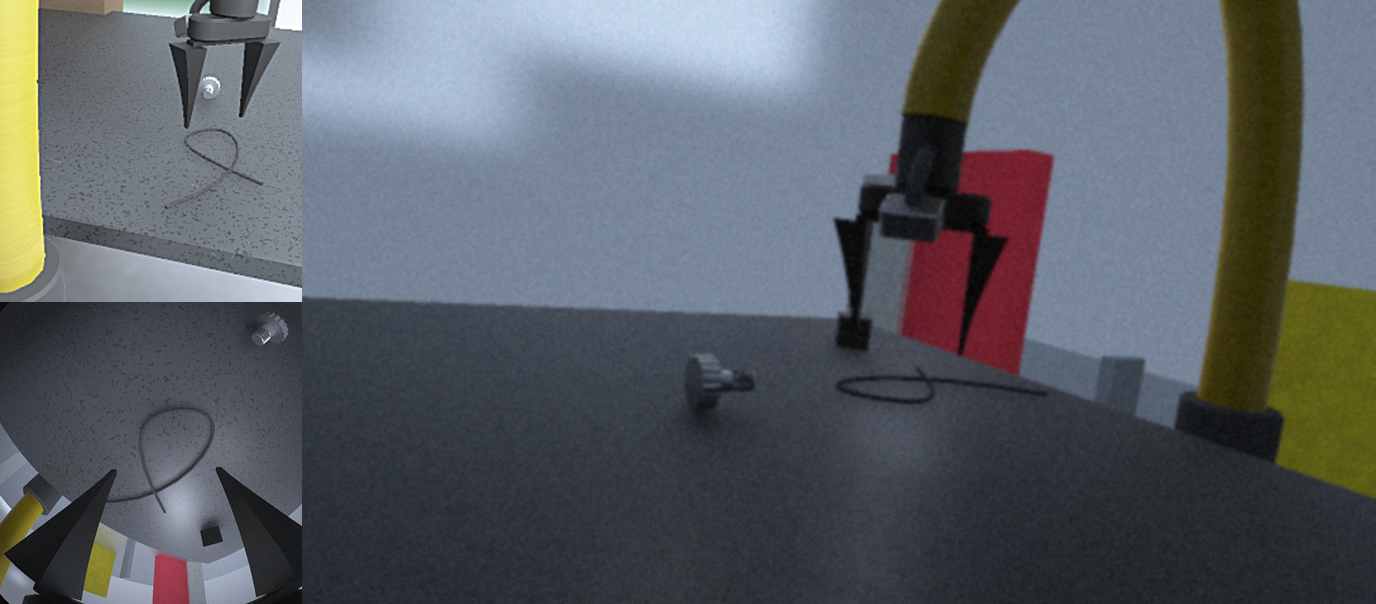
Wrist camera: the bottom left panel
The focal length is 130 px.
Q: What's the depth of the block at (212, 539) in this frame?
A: 0.191 metres
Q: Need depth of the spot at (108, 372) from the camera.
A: 0.123 metres
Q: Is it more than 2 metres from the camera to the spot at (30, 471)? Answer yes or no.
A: no
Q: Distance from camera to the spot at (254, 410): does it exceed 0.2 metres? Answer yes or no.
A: no
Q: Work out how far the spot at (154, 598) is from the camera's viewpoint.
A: 1.035 metres
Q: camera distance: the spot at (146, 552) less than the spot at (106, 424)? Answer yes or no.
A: no
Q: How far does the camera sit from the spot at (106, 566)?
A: 1.519 metres
